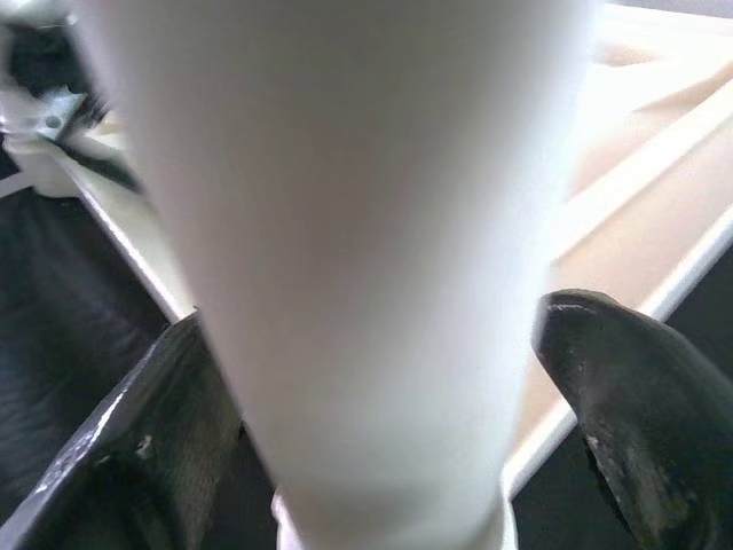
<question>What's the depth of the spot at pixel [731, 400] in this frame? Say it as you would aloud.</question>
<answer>fifty-eight millimetres</answer>
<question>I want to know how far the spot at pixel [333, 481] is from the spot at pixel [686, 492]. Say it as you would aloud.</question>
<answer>forty-six millimetres</answer>
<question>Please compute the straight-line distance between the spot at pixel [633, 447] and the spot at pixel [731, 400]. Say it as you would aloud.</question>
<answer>fifteen millimetres</answer>
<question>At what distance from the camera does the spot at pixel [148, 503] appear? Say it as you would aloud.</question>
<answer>sixty millimetres</answer>
